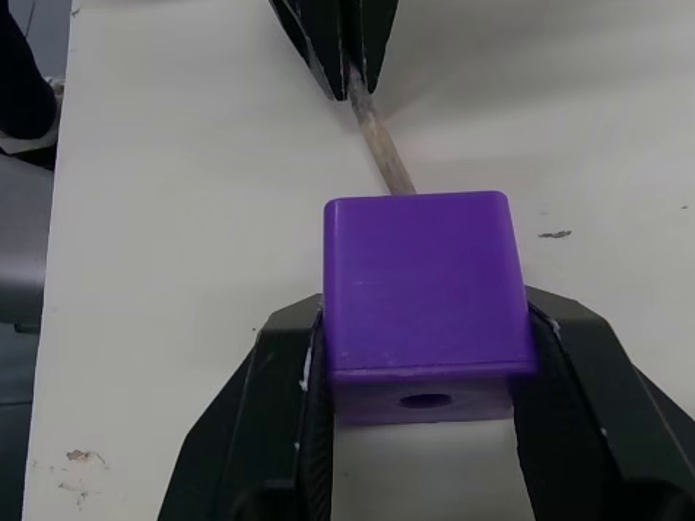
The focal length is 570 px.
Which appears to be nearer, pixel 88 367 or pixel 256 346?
pixel 256 346

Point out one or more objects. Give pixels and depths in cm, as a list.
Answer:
- purple block [424,263]: 8.3 cm

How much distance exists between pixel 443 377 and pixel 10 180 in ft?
1.04

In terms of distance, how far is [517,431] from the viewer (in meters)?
0.09

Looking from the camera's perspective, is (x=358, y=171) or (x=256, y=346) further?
(x=358, y=171)

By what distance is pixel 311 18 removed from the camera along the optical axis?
10.3 centimetres

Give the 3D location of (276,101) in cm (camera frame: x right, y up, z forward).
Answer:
(-1.6, 3.6, 12.9)

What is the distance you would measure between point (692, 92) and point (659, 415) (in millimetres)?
90

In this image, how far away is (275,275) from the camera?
4.31 inches

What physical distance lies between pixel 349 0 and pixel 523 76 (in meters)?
0.04

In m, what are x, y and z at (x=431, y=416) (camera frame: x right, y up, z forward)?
(0.014, -0.025, 0.091)

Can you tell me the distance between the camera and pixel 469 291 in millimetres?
80

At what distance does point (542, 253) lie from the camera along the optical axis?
107mm

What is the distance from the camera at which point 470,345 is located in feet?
0.25

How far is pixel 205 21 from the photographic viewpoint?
0.468 ft

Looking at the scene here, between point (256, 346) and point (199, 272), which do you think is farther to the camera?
point (199, 272)

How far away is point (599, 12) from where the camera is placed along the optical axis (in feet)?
0.44

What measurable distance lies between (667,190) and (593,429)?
0.07m
